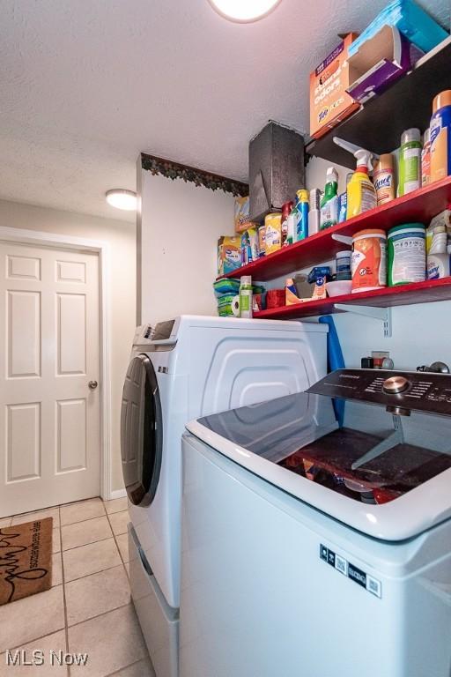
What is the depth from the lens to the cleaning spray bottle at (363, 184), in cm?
114.4
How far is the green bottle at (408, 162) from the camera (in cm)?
102.1
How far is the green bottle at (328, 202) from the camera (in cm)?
132.2
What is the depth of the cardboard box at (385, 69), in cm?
100.3
